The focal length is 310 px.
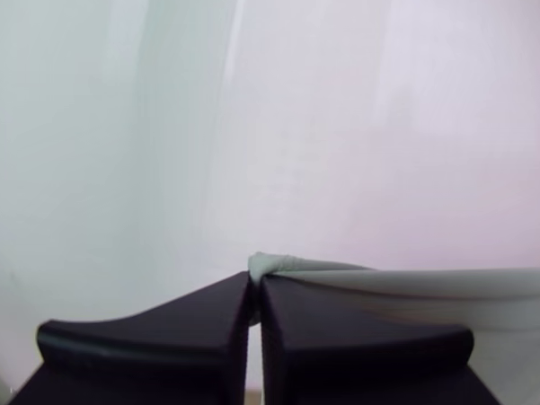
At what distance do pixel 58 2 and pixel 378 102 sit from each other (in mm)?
500

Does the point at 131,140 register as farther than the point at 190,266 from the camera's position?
No

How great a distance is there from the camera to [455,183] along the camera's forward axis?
426 mm

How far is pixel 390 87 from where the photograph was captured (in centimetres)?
38.3

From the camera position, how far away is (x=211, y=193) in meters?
0.41

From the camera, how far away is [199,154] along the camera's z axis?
39.9cm

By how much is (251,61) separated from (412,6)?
0.26 meters

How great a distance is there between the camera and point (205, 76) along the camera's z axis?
370 mm

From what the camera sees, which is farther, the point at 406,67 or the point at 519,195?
the point at 519,195

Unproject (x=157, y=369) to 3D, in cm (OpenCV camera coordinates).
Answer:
(-1.6, 2.4, 3.8)

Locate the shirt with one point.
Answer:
[402, 284]

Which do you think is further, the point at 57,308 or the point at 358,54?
the point at 57,308

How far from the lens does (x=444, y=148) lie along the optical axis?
0.41 meters

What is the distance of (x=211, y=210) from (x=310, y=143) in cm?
16.1

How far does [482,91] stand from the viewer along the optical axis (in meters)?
0.39

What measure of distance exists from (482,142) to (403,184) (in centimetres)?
16.4

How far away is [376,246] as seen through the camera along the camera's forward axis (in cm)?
45.0

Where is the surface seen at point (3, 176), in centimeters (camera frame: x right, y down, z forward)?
(-46.0, -4.3, 38.8)
